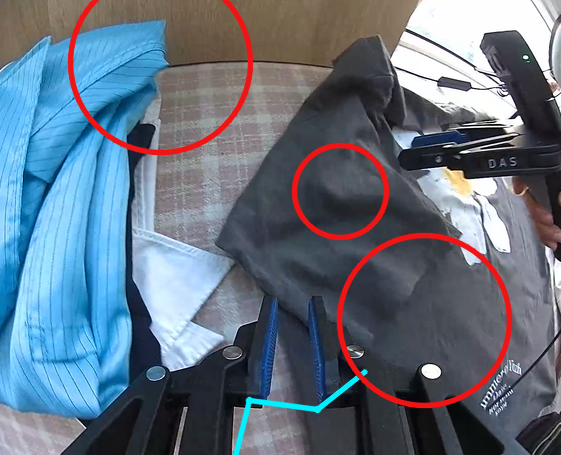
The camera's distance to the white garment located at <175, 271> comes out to 13.8cm.
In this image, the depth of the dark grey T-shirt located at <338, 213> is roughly 16.0cm.
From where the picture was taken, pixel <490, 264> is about 20.6cm away.
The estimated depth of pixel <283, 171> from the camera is 16.2cm.
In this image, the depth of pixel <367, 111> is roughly 18.3cm.
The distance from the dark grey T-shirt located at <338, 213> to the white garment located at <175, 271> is 10.8cm.
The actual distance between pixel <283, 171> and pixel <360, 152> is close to 5.8cm.
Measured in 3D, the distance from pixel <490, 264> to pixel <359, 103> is 22.4cm.
